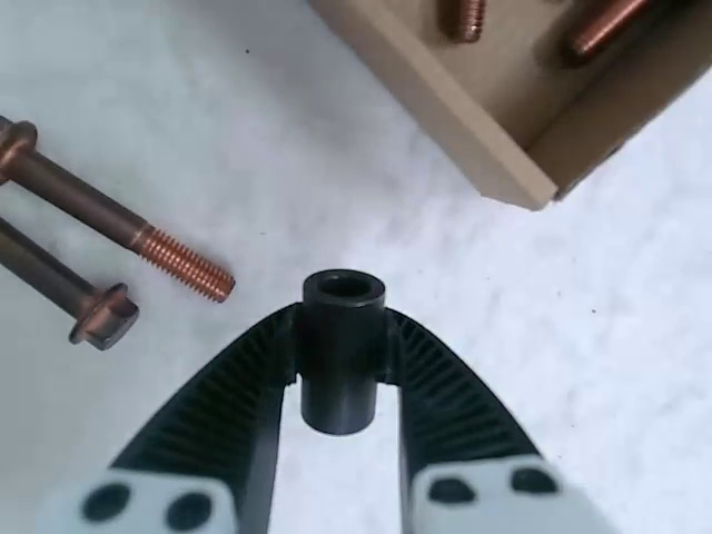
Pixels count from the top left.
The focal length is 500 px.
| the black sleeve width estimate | 2cm |
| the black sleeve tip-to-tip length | 4cm |
